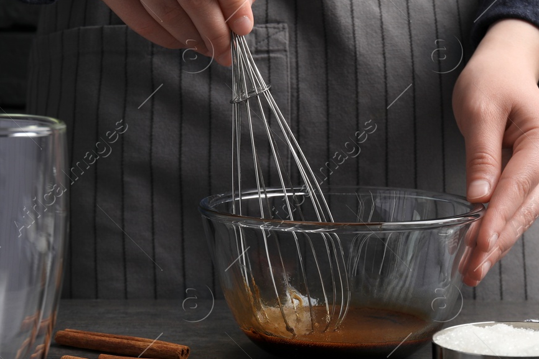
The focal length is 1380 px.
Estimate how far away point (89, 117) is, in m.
0.972
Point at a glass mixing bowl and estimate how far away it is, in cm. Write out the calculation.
Pixel: (342, 270)
Edges: (216, 270), (459, 272)
Size in the image = sqrt((459 - 216)^2 + (272 - 270)^2) = 243 px
Physical size: about 12.3 cm
Distance from the camera = focal length * physical size / size in the image = 1380 * 12.3 / 243 = 69.9 cm
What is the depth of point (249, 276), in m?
0.700
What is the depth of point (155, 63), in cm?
94.7
